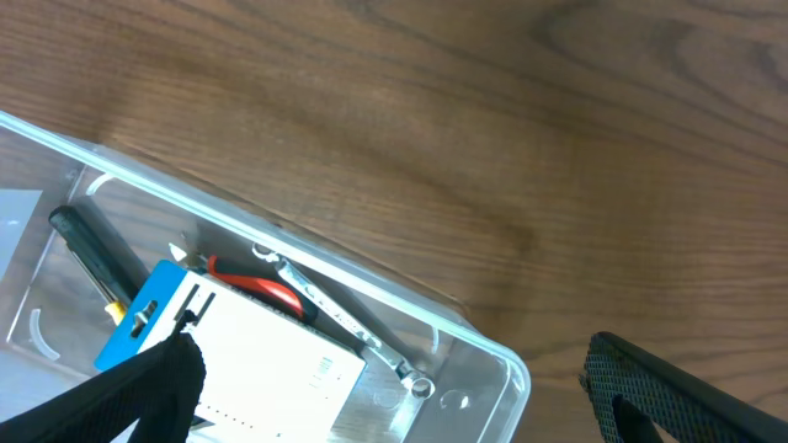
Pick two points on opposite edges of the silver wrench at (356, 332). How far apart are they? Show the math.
Real size ≈ 17.3 cm
Edges: (252, 245), (431, 394)
Apparent size = √((431 − 252)² + (394 − 245)²) = 233 px
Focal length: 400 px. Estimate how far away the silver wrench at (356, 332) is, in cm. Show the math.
Distance = focal length × real size ÷ apparent size = 400 × 17.3 ÷ 233 = 29.7 cm
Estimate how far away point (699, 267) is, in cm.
30.9
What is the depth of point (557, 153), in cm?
29.7
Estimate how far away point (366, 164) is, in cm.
28.9
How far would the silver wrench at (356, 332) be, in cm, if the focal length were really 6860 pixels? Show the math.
Distance = focal length × real size ÷ apparent size = 6860 × 17.3 ÷ 233 = 509.3 cm
